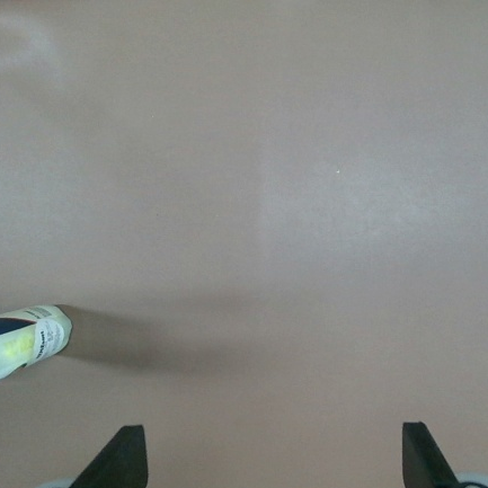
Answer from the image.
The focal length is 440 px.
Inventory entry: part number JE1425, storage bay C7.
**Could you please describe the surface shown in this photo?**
It is a plain, smooth, beige-grey surface with a slight sheen.

**Quick one: lateral offset from the jaws to the can @ (1, 351)?**
left: 12.6 inches

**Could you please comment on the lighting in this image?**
The lighting is soft and somewhat dim, with a pale glare on the right side and some soft shadowing.

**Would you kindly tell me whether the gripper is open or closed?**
The gripper is open, with its two dark fingers well apart.

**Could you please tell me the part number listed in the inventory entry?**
The part number listed is JE1425.

**Tell me whether the jaws would still fall short of the can @ (1, 351) once pushed 5.7 inches along their axis. Return a boolean.**
true

